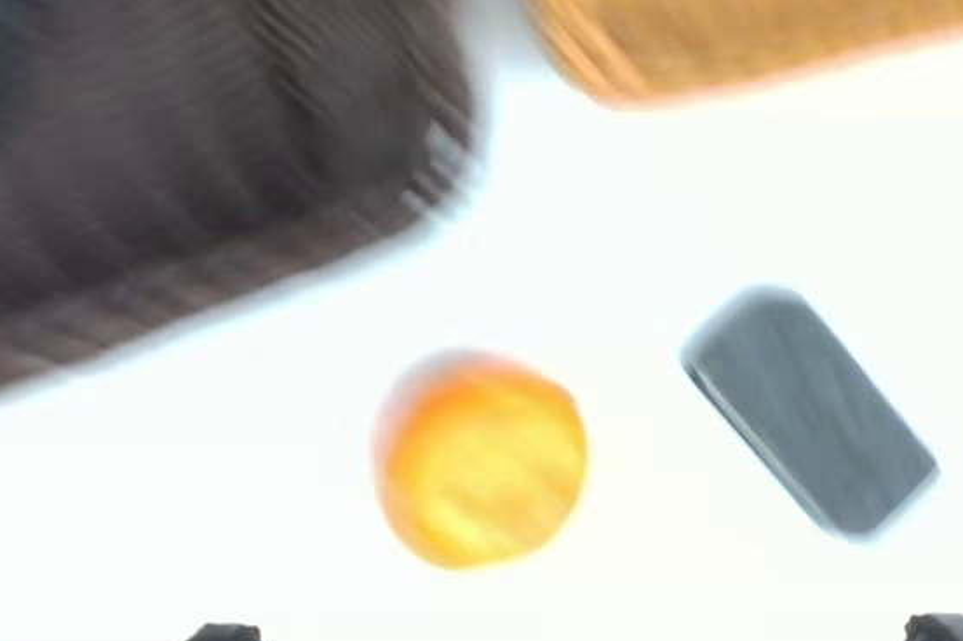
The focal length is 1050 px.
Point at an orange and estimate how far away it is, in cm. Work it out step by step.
Location: (481, 460)
Edge pixels: (399, 417), (566, 517)
Span in pixels = sqrt((566 - 399)^2 + (517 - 417)^2) = 195 px
Real span ≈ 6.4 cm
Depth = focal length * real span / span in pixels = 1050 * 6.4 / 195 = 34.5 cm
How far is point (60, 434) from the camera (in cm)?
32.7
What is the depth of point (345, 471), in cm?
35.4
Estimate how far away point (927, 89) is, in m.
0.416
